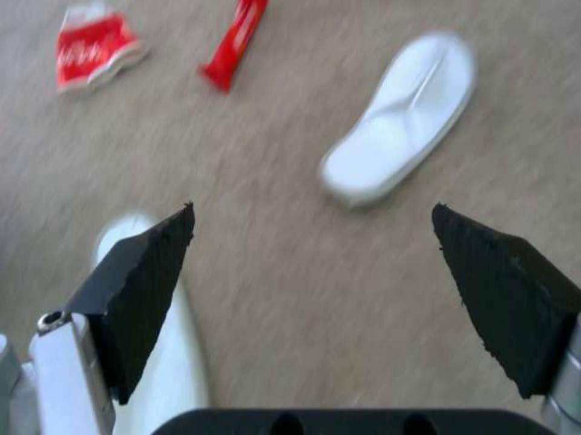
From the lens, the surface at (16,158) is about 454 millimeters away.
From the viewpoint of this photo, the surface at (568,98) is 335 millimeters away.
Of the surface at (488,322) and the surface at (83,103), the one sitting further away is the surface at (83,103).
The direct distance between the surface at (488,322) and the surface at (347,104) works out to 329 millimeters.
